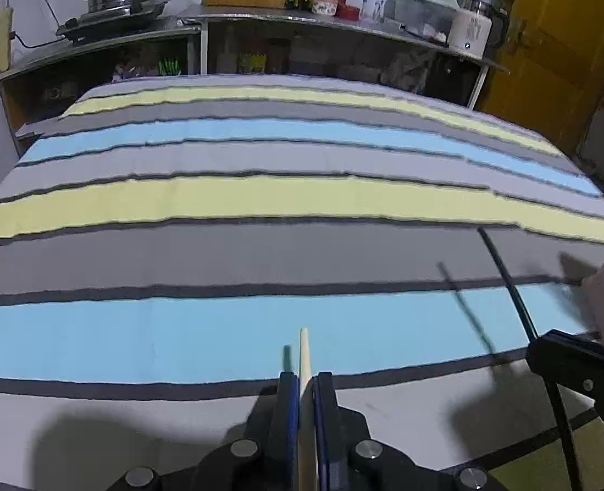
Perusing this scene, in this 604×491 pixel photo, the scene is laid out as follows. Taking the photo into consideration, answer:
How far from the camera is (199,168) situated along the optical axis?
23.5 centimetres

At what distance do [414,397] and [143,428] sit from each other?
4.66 inches

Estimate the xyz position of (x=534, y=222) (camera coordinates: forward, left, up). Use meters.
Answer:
(0.256, -0.211, 0.028)

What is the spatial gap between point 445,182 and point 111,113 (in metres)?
0.34

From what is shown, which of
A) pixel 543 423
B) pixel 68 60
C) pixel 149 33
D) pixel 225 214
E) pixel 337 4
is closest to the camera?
pixel 543 423

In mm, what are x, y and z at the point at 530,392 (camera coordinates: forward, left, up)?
(140, -125, -75)

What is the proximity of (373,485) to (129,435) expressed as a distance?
0.326ft

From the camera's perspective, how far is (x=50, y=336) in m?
0.13

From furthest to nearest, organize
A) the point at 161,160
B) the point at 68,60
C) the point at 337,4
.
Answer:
the point at 337,4 > the point at 68,60 > the point at 161,160

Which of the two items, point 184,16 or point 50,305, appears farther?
point 184,16

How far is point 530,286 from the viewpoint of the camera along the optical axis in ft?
0.64

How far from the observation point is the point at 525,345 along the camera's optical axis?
16.1 cm

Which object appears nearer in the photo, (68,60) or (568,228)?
(568,228)

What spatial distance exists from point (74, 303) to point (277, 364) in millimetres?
110

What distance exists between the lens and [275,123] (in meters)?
0.30

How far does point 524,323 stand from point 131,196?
0.871 ft

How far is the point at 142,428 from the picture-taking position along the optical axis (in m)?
0.11

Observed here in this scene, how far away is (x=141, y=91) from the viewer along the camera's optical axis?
353mm

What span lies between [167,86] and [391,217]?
32.2cm

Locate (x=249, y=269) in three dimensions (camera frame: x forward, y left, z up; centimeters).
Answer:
(17.4, 2.7, -1.2)

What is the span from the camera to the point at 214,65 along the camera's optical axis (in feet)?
3.82

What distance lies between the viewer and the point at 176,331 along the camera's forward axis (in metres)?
0.14

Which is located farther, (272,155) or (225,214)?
(272,155)
